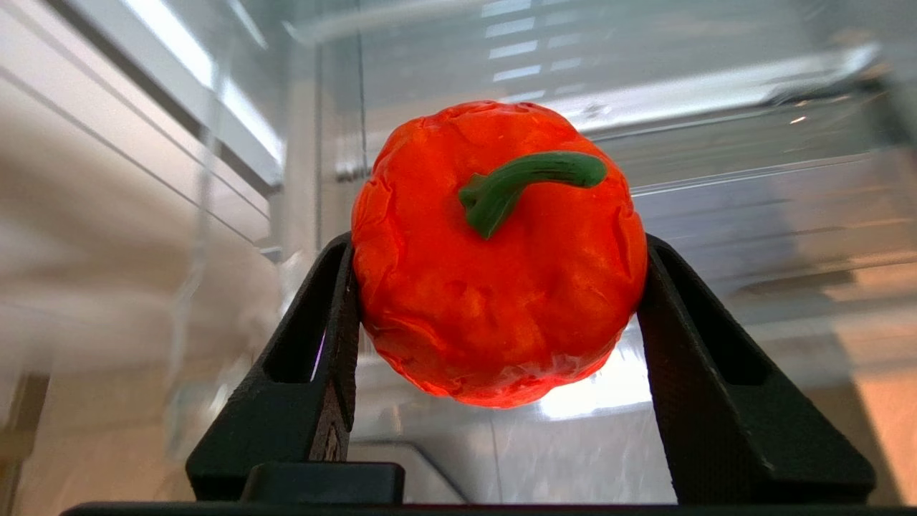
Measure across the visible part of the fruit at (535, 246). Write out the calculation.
True span ≈ 6.2 cm
Edges: (357, 278), (642, 228)
Apparent span = sqrt((642 - 357)^2 + (278 - 228)^2) = 289 px
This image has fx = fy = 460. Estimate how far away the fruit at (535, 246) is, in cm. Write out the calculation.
Distance from the camera = focal length * true span / apparent span = 460 * 6.2 / 289 = 9.9 cm
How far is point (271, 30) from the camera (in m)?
0.311
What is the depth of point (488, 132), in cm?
10.4
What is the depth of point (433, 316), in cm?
9.2
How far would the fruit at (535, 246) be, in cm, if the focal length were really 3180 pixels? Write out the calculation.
Distance from the camera = focal length * true span / apparent span = 3180 * 6.2 / 289 = 68.2 cm
